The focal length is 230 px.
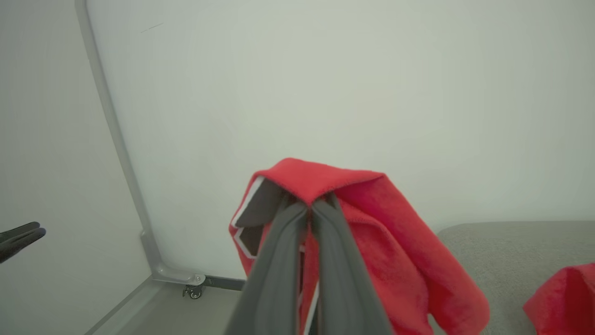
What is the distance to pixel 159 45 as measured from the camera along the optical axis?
0.580m

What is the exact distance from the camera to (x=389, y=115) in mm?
494

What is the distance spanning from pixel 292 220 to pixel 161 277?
911mm

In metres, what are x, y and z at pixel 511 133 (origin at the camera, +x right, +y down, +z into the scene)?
(0.419, -0.062, 0.442)

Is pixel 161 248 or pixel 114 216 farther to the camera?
pixel 161 248

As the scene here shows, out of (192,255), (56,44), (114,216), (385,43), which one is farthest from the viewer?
(192,255)

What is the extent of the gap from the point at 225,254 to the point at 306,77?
602 mm

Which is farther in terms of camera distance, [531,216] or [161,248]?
[161,248]

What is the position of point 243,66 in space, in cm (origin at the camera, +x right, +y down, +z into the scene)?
(-12.8, -23.4, 54.5)

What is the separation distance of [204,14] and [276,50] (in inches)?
7.58

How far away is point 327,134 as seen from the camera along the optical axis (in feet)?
1.784

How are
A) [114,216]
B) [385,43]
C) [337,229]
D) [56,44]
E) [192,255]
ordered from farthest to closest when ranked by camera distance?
1. [192,255]
2. [114,216]
3. [56,44]
4. [385,43]
5. [337,229]

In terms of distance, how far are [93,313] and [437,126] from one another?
991 millimetres

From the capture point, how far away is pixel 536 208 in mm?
472

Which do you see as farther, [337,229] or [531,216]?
[531,216]

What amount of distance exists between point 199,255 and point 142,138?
0.422 m

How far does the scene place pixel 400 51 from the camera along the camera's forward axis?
0.451 m

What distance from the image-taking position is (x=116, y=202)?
2.266ft

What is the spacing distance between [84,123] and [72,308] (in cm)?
48.4

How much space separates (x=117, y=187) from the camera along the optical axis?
0.695 metres

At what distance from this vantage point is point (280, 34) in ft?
1.641

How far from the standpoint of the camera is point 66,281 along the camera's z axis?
0.552 meters

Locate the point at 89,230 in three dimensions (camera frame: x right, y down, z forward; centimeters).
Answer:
(-57.0, 17.8, 61.5)
